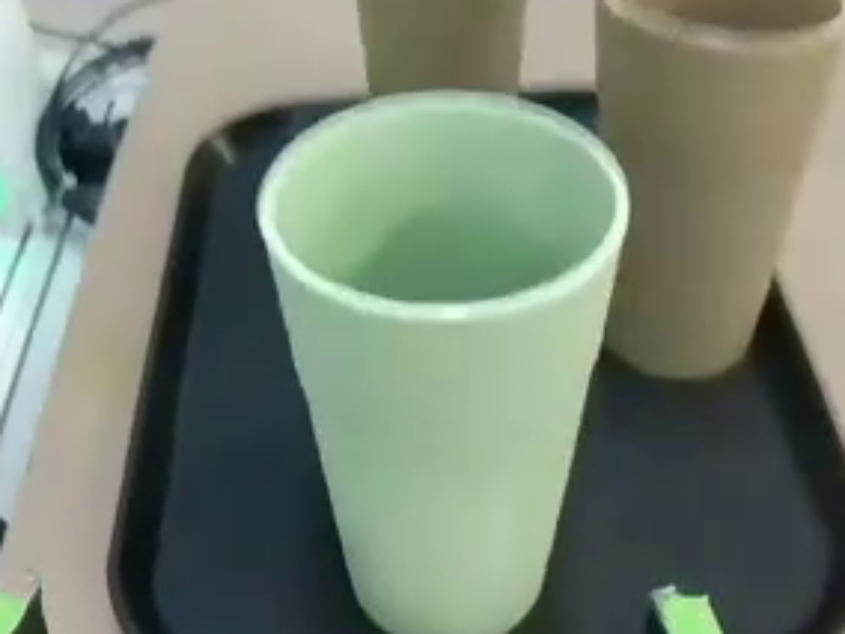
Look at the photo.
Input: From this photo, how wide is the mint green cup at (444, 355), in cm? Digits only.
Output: 7
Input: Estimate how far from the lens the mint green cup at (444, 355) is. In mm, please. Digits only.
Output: 229
